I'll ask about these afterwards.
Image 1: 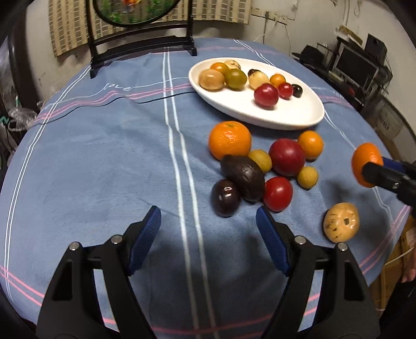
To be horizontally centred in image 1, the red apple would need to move left.
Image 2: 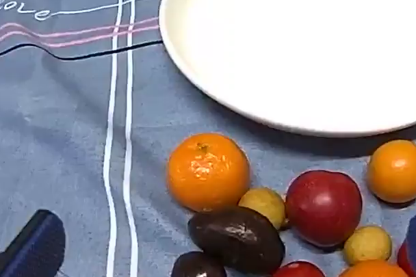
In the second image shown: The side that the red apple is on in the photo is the right.
